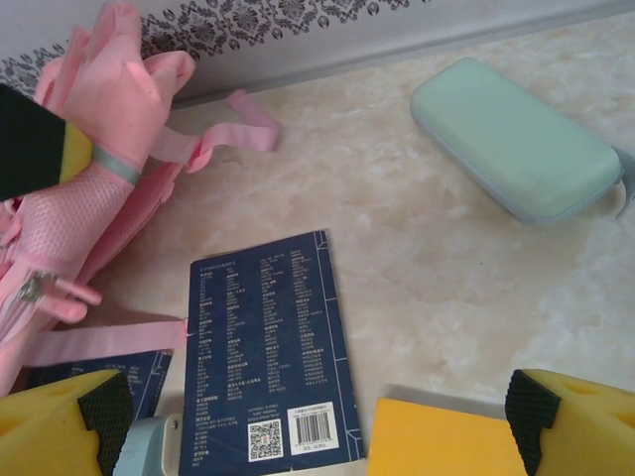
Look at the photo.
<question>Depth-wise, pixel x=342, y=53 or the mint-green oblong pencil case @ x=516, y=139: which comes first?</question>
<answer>mint-green oblong pencil case @ x=516, y=139</answer>
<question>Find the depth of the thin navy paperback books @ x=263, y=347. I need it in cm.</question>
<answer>30.8</answer>
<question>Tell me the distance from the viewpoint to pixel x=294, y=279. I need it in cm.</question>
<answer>33.4</answer>
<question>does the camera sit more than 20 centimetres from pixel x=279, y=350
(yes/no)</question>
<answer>Yes</answer>
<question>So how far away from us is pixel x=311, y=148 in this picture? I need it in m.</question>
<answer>0.422</answer>
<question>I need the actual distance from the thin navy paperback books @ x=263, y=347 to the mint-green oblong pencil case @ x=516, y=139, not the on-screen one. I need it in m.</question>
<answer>0.253</answer>
